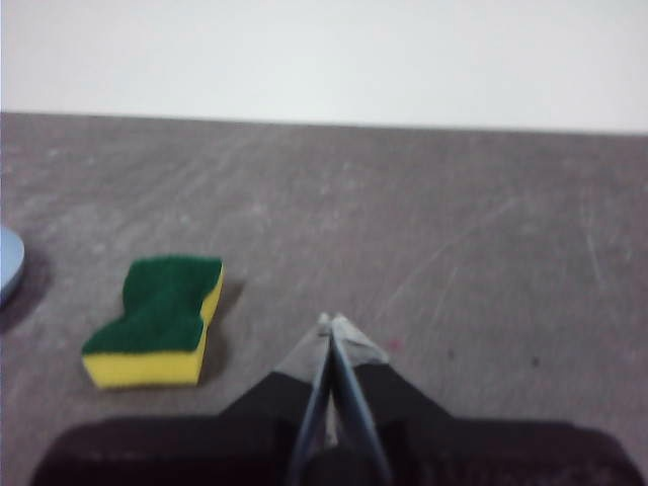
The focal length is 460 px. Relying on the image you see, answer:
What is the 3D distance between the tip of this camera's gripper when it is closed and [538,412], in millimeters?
191

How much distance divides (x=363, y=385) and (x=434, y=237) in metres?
0.360

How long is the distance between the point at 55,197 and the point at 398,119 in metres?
0.509

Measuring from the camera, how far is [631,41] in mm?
650

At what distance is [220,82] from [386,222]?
1.507ft

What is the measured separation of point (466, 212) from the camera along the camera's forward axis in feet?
1.588

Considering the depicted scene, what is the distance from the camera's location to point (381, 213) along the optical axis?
0.484 m

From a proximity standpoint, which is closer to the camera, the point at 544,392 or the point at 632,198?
the point at 544,392

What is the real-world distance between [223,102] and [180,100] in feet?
0.249

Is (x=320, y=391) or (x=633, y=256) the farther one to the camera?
(x=633, y=256)

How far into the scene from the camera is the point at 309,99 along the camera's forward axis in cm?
76.1

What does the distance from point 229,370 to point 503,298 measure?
0.698 ft

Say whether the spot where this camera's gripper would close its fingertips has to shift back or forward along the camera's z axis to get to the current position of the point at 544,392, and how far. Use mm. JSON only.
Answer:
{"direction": "forward", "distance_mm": 144}

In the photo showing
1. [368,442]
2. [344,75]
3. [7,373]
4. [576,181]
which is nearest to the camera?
[368,442]

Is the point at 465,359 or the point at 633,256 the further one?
the point at 633,256

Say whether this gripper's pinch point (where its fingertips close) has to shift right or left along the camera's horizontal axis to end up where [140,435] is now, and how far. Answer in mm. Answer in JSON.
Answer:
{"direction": "left", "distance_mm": 23}

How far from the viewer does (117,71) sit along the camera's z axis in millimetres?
783

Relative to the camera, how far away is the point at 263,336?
0.321 meters

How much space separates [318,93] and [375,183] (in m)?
0.277

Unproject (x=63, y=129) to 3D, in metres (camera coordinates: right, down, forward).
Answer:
(-0.444, -0.187, 0.759)

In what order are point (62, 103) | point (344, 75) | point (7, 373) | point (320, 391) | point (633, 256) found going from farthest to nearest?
point (62, 103)
point (344, 75)
point (633, 256)
point (7, 373)
point (320, 391)

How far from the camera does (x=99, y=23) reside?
2.444 feet

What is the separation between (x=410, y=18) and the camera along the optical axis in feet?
2.222

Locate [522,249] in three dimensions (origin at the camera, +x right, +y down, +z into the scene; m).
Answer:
(0.174, 0.007, 0.418)

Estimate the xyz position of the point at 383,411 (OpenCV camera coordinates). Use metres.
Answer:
(0.009, 0.030, 0.082)

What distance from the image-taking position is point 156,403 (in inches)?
10.72

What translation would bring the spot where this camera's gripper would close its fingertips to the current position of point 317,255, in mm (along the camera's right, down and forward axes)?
(-13, -13, 279)
